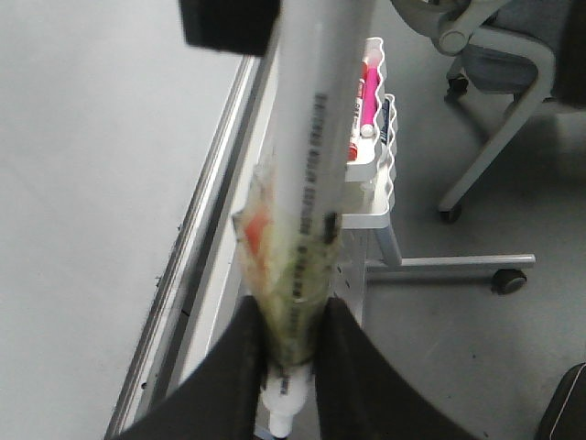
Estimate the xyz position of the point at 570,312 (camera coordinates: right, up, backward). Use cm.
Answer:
(61.0, -24.3, -100.3)

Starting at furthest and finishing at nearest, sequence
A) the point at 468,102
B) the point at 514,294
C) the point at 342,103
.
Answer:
1. the point at 468,102
2. the point at 514,294
3. the point at 342,103

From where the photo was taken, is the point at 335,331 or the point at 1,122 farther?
the point at 1,122

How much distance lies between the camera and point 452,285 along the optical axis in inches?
44.17

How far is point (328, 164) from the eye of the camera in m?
0.085

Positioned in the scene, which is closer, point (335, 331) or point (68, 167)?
point (335, 331)

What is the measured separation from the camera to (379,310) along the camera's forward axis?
1.143 metres

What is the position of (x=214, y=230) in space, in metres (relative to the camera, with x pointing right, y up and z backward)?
(-0.052, -0.019, -0.297)

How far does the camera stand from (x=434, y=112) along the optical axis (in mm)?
1492

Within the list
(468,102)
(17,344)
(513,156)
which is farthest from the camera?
(468,102)

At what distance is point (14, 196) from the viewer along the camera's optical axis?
0.542ft

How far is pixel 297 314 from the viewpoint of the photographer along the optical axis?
0.105 metres

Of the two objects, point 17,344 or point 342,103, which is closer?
point 342,103

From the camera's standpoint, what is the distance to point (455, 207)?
1233 millimetres

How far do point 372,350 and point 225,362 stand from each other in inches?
1.10

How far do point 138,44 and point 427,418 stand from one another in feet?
0.755

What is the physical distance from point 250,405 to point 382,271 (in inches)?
43.07

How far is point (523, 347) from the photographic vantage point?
0.988 m

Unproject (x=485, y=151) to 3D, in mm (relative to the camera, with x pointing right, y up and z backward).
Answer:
(425, 111, -1006)

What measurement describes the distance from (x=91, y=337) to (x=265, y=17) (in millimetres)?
160

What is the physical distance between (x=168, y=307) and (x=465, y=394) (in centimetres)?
91.5

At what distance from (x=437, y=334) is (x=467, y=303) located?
105 mm

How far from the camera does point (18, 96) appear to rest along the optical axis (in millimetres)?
170
